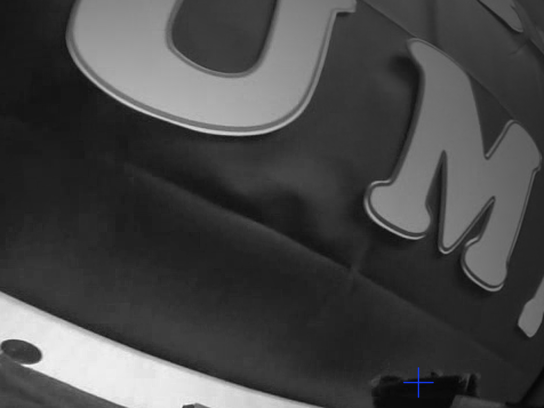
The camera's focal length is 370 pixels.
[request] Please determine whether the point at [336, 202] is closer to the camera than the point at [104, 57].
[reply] No.
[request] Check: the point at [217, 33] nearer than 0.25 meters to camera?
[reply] No.
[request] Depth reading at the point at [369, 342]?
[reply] 0.508 meters.
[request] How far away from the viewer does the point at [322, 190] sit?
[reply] 0.449 meters.
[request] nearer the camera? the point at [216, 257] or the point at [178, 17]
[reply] The point at [178, 17].
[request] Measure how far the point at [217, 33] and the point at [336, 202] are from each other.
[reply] 0.259 meters.
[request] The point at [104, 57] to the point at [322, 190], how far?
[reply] 0.303 meters.
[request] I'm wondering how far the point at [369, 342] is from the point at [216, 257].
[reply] 0.281 meters.
